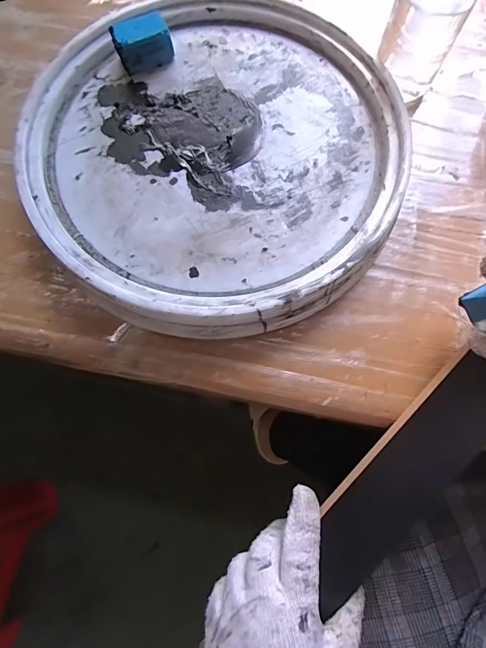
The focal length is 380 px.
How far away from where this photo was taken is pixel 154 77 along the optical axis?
32.1 centimetres

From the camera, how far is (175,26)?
0.34 meters

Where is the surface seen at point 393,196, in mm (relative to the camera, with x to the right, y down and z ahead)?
(109, -92, 270)

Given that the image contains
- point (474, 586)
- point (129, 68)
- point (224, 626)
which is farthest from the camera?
point (129, 68)

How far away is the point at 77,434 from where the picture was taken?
989mm

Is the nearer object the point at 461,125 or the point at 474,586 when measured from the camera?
the point at 474,586

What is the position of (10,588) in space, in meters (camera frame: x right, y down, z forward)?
(-0.513, 0.586, 0.854)

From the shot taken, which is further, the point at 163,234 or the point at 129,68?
the point at 129,68

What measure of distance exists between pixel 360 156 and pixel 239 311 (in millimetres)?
163

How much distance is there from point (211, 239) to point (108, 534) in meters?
1.02

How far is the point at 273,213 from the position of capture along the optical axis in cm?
28.2

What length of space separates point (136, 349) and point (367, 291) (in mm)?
176

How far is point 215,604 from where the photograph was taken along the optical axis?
0.25m

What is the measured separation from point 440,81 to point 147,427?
1.07 m

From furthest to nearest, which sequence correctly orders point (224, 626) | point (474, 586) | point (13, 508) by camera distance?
point (13, 508) > point (474, 586) > point (224, 626)

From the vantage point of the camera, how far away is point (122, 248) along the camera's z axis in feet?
0.90

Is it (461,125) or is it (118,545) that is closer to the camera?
(461,125)

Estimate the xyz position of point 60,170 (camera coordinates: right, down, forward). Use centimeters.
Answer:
(-14.1, -11.9, 29.7)

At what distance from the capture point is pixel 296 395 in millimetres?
267

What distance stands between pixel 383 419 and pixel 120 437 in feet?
3.18

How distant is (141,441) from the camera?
112.8 centimetres

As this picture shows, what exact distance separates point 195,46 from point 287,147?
0.13 metres

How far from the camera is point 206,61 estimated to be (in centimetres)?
32.3
